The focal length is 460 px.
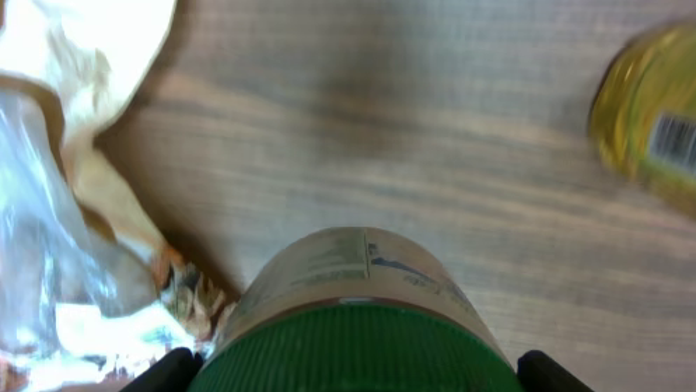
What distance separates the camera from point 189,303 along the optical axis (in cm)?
19.8

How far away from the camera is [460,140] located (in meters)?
0.196

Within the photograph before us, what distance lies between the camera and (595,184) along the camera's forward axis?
0.198 meters

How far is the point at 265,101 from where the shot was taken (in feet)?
0.648

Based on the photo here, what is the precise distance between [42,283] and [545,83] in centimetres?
22.7

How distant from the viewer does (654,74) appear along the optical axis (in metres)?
0.154

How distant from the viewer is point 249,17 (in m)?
0.187

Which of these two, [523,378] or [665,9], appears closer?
[523,378]

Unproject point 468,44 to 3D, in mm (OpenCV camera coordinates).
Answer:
(49, -62, 184)

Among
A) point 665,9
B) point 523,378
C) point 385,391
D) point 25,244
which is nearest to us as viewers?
point 385,391

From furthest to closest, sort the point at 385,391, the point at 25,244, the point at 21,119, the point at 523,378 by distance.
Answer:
the point at 25,244 > the point at 21,119 > the point at 523,378 > the point at 385,391

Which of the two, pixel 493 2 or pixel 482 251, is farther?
pixel 482 251

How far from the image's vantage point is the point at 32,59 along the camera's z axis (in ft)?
0.474

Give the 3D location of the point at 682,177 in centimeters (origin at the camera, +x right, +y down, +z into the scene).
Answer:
(10.1, -0.6, 13.0)

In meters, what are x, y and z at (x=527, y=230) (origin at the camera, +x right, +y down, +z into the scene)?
(0.084, 0.016, 0.207)

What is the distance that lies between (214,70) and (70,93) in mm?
57

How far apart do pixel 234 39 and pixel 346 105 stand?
0.173 ft

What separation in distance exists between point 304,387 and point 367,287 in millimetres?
27

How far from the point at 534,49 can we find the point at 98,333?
213 millimetres

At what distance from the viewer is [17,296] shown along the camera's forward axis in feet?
0.651

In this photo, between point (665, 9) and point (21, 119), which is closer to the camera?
point (21, 119)

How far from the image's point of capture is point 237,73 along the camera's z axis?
0.637 feet

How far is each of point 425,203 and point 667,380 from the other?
0.546 feet
